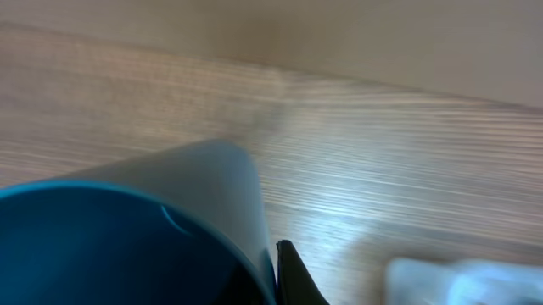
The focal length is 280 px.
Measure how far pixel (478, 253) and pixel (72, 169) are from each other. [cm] Estimated: 47.6 centimeters.
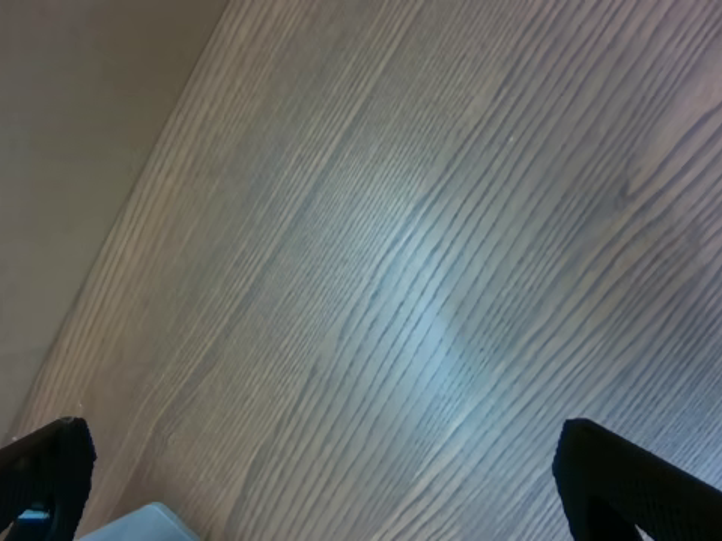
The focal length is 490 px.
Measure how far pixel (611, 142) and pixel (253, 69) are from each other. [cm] Estimated: 30.0 centimeters.
